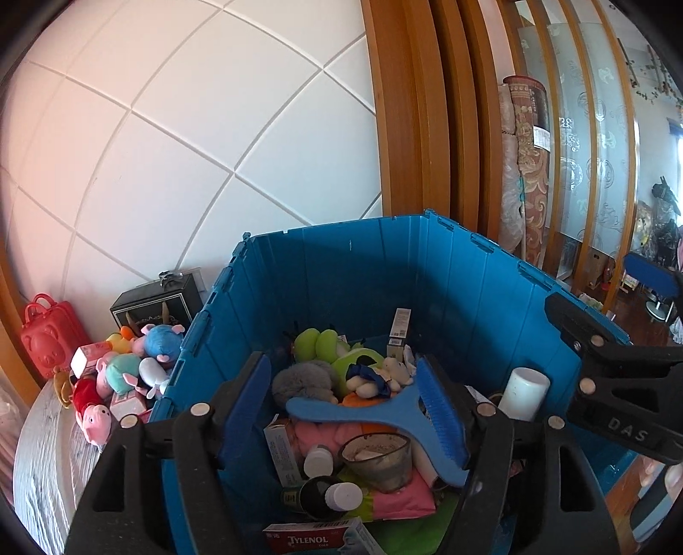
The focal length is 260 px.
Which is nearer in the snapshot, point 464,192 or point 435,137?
point 435,137

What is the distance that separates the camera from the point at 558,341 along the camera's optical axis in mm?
210

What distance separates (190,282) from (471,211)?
2.979 ft

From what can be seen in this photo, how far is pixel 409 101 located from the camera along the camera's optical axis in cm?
59.3

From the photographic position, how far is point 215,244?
2.317ft

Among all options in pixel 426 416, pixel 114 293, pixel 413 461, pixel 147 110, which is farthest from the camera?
pixel 114 293

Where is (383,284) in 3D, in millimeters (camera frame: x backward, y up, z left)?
(-585, 9, -98)

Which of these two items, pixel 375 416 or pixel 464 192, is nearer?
pixel 375 416

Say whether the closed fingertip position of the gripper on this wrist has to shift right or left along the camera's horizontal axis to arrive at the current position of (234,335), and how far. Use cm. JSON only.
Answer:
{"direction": "left", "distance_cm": 12.6}

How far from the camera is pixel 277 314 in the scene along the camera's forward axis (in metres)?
0.53

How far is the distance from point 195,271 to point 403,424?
0.71 metres

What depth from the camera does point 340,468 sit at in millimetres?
266

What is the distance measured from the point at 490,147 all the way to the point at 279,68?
2.351 ft

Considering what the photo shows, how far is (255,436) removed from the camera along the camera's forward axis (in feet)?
0.87

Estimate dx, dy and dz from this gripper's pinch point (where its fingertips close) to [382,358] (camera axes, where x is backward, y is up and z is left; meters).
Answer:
(-0.305, -0.085, -0.072)

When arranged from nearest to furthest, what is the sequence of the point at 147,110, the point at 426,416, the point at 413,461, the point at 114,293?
the point at 413,461 → the point at 426,416 → the point at 147,110 → the point at 114,293

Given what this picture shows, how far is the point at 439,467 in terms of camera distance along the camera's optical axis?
0.20 m

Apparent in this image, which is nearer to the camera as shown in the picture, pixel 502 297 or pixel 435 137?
pixel 502 297

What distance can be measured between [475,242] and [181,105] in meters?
0.79

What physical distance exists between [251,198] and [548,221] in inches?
50.48

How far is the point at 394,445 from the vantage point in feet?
0.87

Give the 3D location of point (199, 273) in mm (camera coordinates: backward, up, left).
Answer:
(-720, 46, 431)

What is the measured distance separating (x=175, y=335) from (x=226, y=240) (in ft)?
1.06

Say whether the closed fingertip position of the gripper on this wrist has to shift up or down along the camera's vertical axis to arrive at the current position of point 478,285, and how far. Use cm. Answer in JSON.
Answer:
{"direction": "up", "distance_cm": 4.0}

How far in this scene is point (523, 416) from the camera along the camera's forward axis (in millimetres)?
208

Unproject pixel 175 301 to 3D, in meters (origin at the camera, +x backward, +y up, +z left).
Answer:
(-0.595, -0.033, 0.434)

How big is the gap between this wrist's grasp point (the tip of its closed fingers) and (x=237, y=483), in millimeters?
171
